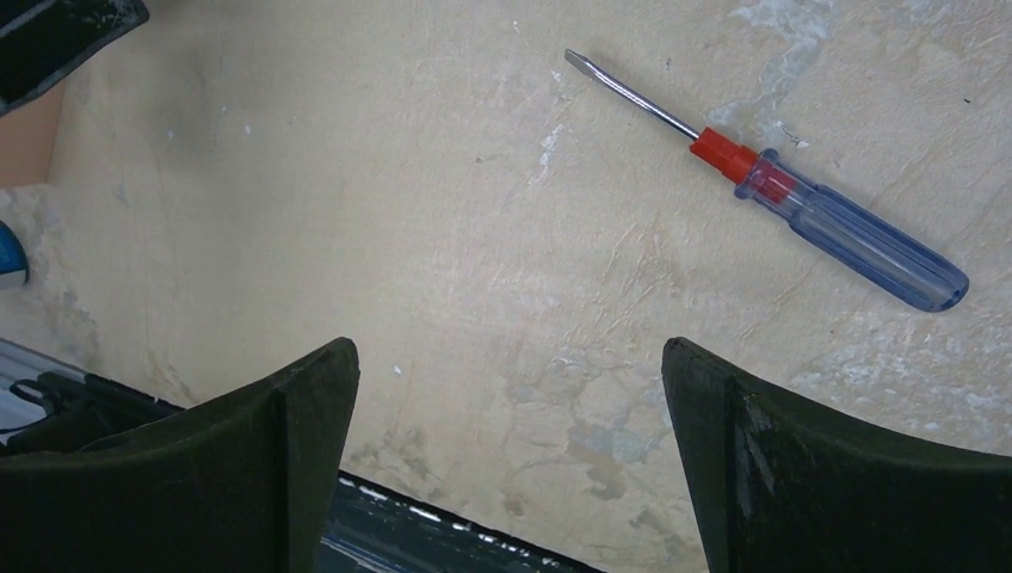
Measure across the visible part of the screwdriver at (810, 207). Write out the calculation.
True size ~ 16.2 cm
Opposite edges: (566, 55), (959, 301)
Size in pixels = sqrt((959 - 566)**2 + (301 - 55)**2) = 464 px
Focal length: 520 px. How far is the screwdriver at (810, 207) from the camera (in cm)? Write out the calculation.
Distance = focal length * true size / size in pixels = 520 * 16.2 / 464 = 18.2 cm
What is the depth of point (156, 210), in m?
0.361
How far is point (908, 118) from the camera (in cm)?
17.3
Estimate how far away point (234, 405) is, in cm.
9.3
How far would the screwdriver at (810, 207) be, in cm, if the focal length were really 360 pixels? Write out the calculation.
Distance = focal length * true size / size in pixels = 360 * 16.2 / 464 = 12.6 cm
